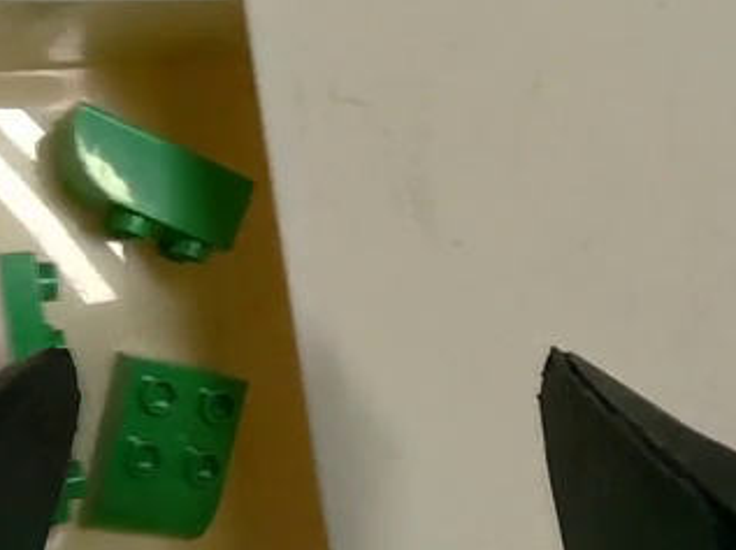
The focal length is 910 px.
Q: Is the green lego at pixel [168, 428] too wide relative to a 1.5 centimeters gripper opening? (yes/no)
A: yes
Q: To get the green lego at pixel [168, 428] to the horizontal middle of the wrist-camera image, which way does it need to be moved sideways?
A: right
